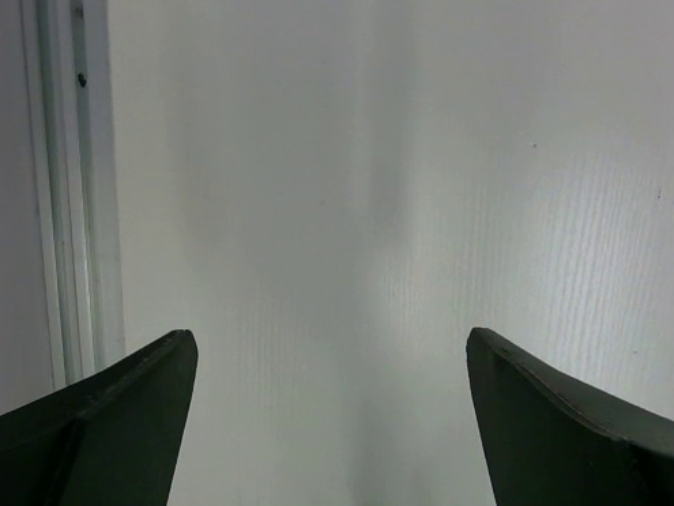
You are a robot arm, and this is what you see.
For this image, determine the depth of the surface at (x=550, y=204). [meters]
0.342 meters.
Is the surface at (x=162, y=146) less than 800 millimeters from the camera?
Yes.
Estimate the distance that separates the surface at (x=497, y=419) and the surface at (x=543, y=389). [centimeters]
2.6 centimeters.
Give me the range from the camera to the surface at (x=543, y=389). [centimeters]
9.7 centimeters.
